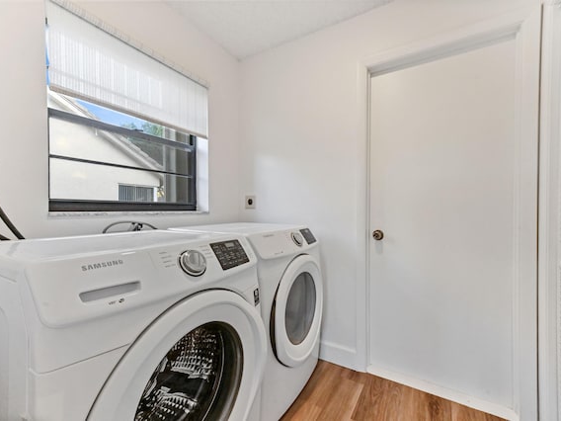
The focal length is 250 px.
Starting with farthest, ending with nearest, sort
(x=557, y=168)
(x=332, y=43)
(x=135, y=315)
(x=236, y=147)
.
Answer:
(x=236, y=147), (x=332, y=43), (x=557, y=168), (x=135, y=315)

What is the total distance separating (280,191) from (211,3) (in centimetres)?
120

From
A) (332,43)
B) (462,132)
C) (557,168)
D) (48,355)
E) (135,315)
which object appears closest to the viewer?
(48,355)

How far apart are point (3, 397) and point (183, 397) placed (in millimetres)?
420

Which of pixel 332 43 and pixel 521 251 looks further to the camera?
pixel 332 43

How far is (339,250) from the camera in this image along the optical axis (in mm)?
1599

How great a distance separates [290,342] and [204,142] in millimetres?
1398

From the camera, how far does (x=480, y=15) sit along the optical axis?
1192 mm

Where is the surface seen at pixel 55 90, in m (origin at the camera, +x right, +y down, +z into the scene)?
(-0.95, -0.51, 1.12)

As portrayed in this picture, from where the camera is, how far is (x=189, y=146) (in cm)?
183

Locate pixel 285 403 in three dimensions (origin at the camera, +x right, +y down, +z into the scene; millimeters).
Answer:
(30, 918, 1189)

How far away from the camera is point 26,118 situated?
1.06 metres

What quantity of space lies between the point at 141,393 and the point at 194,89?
1.67 m

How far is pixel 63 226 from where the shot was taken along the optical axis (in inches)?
45.4

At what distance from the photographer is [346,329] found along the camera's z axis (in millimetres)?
1582

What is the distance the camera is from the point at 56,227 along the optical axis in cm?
114

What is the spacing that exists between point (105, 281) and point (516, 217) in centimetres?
162

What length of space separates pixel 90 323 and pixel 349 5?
6.19 feet

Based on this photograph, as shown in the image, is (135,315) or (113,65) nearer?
(135,315)

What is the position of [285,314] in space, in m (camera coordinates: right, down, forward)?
(0.03, 0.52, 1.25)

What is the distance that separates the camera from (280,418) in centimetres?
117

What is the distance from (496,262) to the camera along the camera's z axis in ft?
3.94

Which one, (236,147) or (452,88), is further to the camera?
(236,147)
